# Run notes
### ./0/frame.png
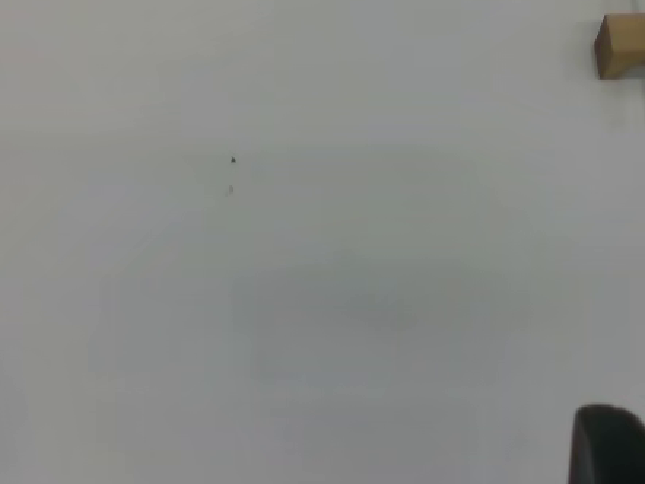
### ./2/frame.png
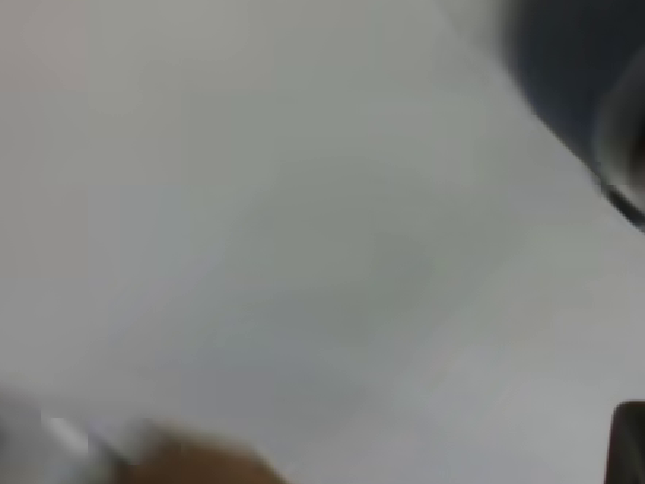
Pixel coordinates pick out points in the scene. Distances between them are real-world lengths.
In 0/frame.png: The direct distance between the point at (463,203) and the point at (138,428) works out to 22 centimeters.
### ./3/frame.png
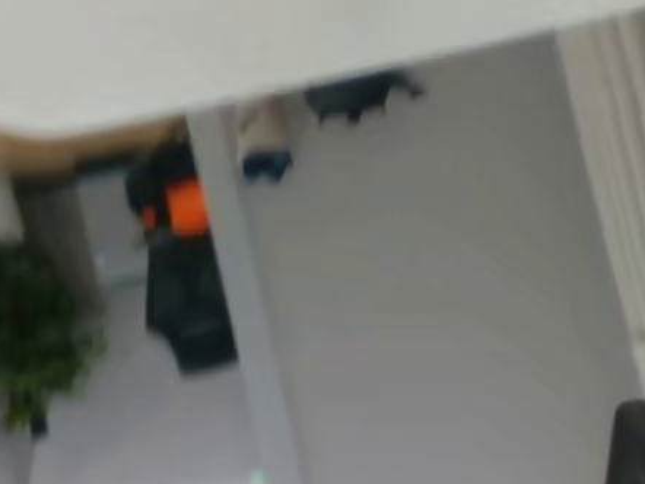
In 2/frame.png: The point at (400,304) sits 44 centimeters from the camera.
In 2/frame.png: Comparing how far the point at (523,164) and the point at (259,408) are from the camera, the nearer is the point at (523,164).
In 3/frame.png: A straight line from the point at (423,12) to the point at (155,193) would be 330 centimeters long.
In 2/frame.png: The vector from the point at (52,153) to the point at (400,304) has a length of 18 centimeters.
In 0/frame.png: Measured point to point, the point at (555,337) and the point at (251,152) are 21 centimeters apart.
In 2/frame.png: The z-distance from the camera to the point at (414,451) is 53 centimeters.
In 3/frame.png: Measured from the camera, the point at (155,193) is 372 centimeters away.
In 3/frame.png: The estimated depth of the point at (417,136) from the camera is 158 centimeters.
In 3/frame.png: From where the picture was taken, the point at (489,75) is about 153 centimeters away.
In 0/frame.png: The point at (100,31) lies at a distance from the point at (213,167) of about 13 centimeters.
